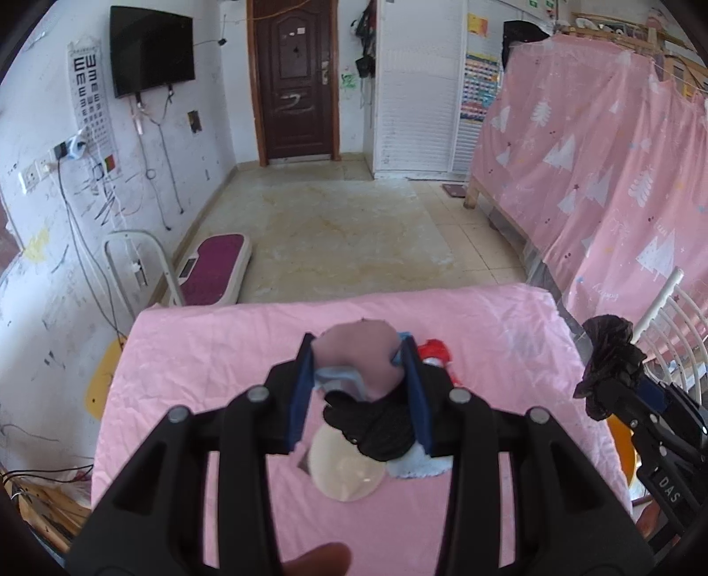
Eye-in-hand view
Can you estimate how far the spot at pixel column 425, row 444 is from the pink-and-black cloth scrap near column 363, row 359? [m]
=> About 0.039 m, straight-line.
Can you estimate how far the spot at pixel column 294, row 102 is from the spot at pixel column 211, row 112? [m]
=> About 0.881 m, straight-line.
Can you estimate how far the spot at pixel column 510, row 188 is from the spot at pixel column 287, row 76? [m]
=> About 2.345 m, straight-line.
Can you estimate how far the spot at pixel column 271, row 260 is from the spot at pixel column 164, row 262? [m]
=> About 1.064 m, straight-line.
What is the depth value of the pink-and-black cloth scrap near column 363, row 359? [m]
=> 0.095 m or so.
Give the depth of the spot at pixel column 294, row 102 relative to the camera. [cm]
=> The camera is 234.1 cm from the spot at pixel column 294, row 102.
